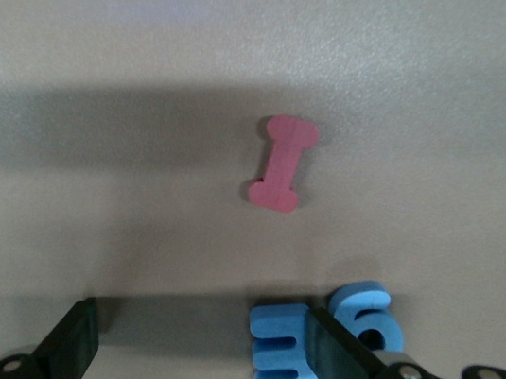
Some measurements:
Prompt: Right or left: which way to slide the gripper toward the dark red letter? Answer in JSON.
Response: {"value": "right"}

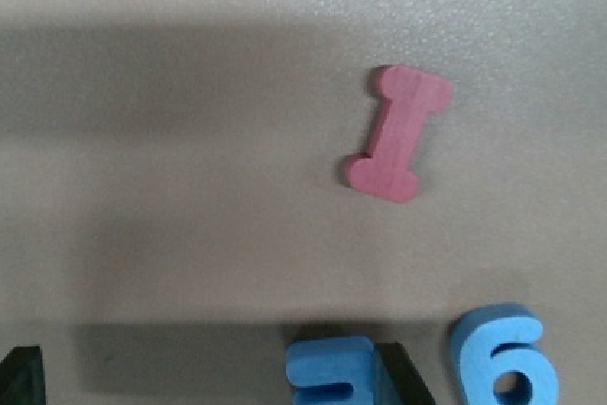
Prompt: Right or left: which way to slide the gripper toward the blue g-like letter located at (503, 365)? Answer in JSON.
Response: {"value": "right"}

